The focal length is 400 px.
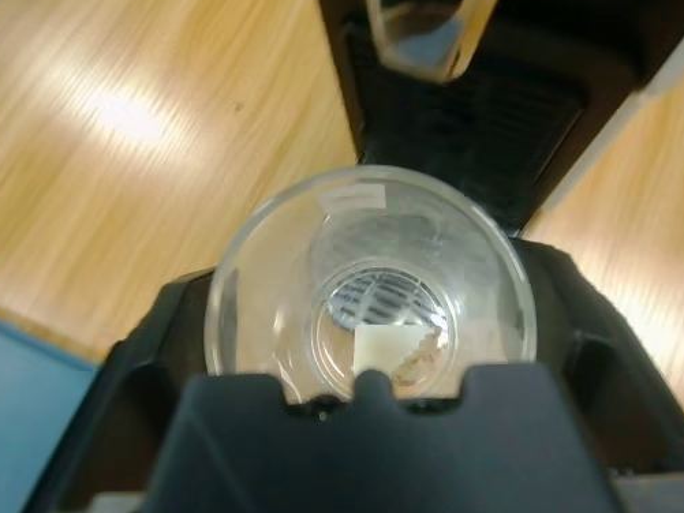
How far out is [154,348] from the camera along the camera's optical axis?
0.083m

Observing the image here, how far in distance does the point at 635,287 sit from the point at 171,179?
0.256m

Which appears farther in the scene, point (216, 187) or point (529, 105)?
point (216, 187)

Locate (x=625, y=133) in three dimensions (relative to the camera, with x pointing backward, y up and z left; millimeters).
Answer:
(-216, 67, -154)

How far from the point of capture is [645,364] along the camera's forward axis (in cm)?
6.9

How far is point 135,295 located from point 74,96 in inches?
5.74

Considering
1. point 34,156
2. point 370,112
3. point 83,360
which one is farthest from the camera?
point 34,156

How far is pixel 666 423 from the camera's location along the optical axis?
6.0 centimetres

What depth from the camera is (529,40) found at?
0.097 m

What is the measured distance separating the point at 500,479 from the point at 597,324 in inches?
2.03

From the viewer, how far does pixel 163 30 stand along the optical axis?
283mm

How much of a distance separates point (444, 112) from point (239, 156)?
14.6cm

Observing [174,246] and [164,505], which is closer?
[164,505]

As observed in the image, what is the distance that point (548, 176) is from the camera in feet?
0.457

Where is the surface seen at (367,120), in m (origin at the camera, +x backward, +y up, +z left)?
(-0.155, 0.050, -0.010)

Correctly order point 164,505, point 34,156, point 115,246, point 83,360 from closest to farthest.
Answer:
point 164,505 → point 83,360 → point 115,246 → point 34,156

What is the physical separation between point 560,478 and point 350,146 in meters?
0.214

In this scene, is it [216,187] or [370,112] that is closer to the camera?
[370,112]

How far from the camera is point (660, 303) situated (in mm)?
186

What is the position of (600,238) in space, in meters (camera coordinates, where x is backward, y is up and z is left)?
(-0.200, 0.009, -0.131)

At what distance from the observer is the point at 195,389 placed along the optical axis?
0.056m

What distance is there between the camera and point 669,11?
8.0cm

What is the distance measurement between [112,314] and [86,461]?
180 mm
